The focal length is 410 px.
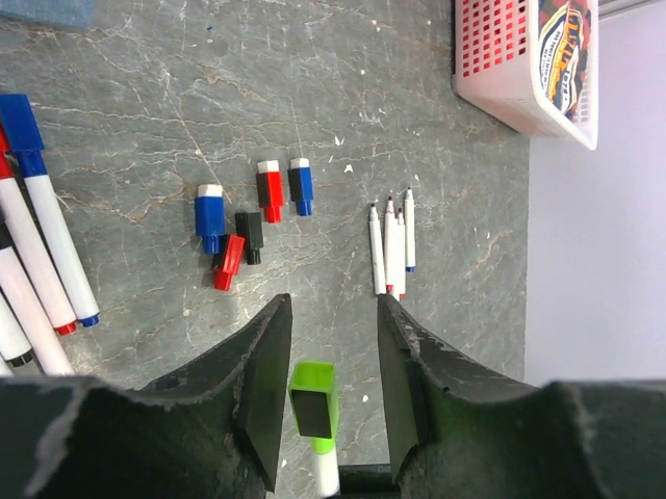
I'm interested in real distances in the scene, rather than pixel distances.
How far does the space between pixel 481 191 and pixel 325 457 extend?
485 millimetres

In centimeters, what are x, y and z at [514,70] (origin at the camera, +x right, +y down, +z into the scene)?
(18.0, -18.4, 41.5)

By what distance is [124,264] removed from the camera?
208 millimetres

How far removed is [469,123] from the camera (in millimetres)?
526

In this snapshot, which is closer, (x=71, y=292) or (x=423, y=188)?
(x=71, y=292)

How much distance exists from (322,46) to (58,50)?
188 millimetres

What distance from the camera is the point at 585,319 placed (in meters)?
0.691

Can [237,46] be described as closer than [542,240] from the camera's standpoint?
Yes

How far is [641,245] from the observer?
643 mm

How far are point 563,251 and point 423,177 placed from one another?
0.421 metres

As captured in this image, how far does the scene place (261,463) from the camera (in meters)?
0.088

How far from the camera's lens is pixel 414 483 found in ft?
0.262

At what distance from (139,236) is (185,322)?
0.056m

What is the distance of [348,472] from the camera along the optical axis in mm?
160

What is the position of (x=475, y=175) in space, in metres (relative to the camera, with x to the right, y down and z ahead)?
(0.180, -0.098, 0.540)

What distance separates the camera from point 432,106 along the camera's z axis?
17.72 inches

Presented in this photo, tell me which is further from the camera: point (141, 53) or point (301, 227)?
point (301, 227)

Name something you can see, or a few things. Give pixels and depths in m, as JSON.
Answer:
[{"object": "worktop", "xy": [416, 125], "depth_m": 0.427}, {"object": "blue cap", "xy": [209, 217], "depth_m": 0.231}]
